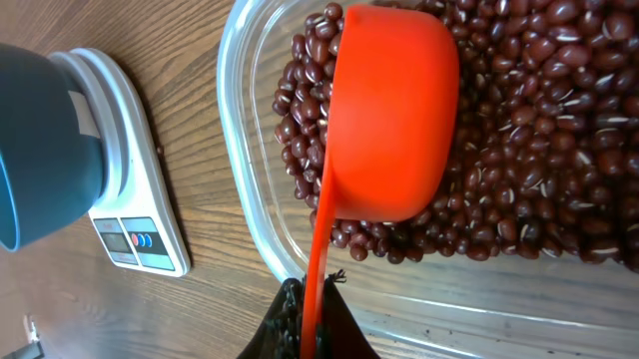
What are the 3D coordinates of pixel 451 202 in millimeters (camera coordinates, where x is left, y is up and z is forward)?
(-46, -8, 109)

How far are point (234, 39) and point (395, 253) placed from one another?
0.091m

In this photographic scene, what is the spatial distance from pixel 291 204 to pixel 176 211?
0.464 feet

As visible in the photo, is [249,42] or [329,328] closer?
[329,328]

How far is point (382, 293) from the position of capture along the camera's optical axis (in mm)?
184

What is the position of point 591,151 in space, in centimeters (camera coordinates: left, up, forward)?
(-7.8, 0.8, 9.1)

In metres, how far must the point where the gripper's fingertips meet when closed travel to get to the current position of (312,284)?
0.024

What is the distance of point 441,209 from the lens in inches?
4.38

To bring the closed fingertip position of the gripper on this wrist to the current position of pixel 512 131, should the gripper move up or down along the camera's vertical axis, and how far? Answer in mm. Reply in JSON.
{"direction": "up", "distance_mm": 50}

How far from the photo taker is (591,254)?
89mm

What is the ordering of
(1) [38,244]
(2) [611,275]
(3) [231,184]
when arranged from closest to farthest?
1. (2) [611,275]
2. (3) [231,184]
3. (1) [38,244]

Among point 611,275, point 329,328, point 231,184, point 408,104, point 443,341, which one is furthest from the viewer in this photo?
point 231,184

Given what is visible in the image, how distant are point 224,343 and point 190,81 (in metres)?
0.235

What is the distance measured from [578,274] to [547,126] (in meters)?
0.072

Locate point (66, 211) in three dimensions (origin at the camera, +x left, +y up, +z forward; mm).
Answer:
(194, -26, 249)

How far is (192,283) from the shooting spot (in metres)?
0.309

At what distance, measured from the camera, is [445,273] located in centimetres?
15.9

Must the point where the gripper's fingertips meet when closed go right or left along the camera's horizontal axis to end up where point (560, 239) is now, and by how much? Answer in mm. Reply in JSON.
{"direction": "right", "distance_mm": 72}

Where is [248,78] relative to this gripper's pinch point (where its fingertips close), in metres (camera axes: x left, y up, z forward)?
(0.024, 0.070, 0.018)

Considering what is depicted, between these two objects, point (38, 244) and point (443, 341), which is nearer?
point (443, 341)

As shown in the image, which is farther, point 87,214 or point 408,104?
point 87,214

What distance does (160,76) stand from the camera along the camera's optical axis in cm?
26.1

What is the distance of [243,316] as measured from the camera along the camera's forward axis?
0.272 meters

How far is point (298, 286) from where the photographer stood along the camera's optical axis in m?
0.085

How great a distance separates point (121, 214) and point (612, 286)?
357 millimetres

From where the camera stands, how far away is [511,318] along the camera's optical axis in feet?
0.479

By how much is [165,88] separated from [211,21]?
0.254 feet
